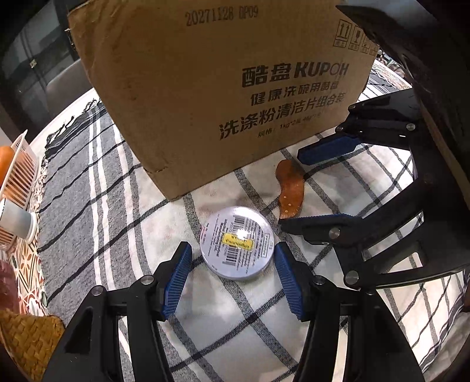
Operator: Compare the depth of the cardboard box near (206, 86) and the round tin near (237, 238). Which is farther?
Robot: The round tin.
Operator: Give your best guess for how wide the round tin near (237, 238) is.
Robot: 4.8 centimetres.
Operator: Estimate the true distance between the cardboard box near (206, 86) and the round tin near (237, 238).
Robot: 9.0 centimetres.
